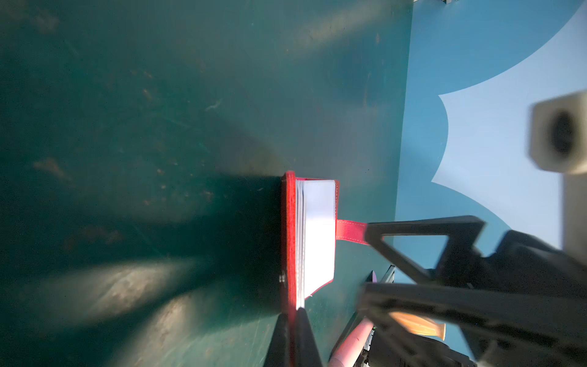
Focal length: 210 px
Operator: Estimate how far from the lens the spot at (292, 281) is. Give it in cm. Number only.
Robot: 9.2
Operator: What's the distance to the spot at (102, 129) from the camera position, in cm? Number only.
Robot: 6.9
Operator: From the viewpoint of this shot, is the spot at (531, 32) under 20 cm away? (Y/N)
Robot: N
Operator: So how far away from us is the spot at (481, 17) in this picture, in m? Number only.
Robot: 0.456
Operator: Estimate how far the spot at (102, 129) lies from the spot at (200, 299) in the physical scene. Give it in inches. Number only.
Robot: 3.2
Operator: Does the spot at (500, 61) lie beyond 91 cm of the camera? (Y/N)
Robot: N
